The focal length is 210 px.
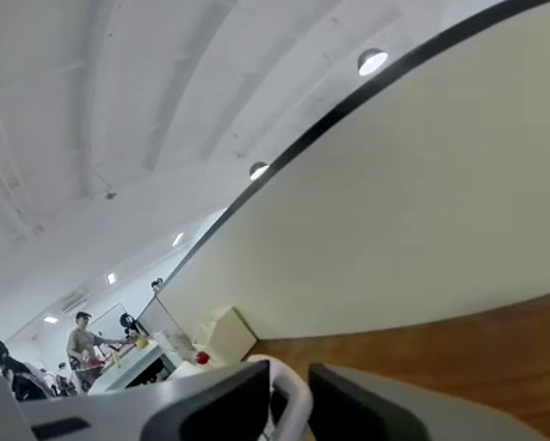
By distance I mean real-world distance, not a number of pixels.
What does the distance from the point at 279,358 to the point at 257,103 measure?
463.3 centimetres

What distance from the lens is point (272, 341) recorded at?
0.40 meters

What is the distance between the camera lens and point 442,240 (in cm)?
17.1

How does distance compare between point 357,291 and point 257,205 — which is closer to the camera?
point 357,291

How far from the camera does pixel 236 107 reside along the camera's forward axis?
4.02 metres

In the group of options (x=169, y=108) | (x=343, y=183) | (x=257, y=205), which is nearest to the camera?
(x=343, y=183)

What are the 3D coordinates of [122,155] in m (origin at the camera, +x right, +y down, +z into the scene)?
(-2.775, -1.270, 3.490)

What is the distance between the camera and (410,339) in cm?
19.7

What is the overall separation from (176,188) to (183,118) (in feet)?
5.50

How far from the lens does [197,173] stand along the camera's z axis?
4.97m

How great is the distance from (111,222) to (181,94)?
3094mm

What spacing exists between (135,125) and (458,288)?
4276mm

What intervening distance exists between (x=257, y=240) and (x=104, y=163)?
4.41 m

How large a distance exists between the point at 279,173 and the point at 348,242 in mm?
116

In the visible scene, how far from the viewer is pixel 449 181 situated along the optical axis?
0.507ft

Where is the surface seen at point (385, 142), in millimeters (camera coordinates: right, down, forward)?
(99, -75, 179)

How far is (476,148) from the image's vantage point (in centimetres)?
13.3

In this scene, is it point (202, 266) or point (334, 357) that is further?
point (202, 266)

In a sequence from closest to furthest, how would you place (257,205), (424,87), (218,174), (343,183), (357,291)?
(424,87) < (343,183) < (357,291) < (257,205) < (218,174)

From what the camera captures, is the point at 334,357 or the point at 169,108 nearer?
the point at 334,357

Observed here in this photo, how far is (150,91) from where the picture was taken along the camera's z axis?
2849mm

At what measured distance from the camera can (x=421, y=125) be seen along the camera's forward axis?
155mm

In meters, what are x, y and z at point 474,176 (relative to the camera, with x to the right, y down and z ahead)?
(0.169, -0.045, 0.139)
